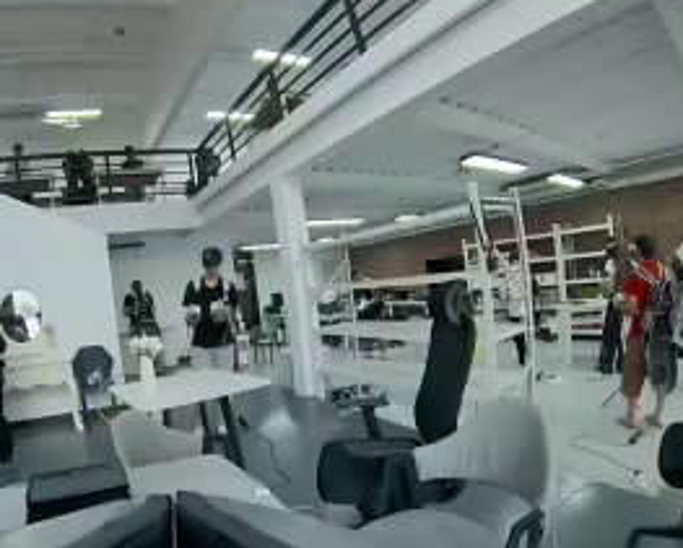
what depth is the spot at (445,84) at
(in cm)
266.5 cm.
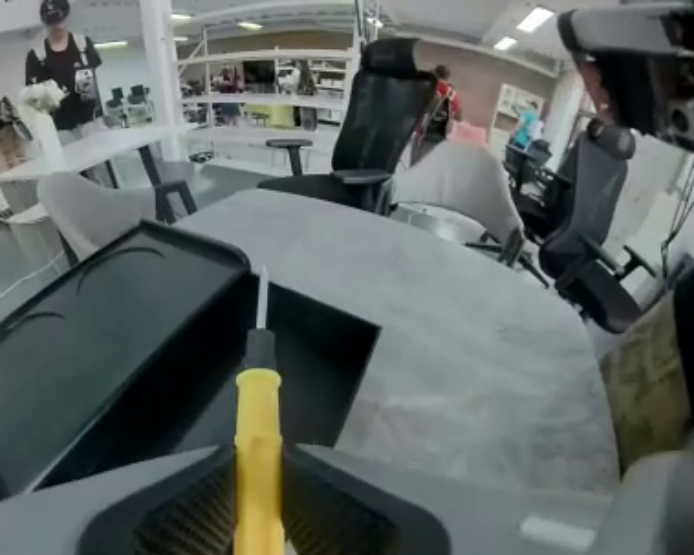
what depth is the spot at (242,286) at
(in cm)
22.0 cm.
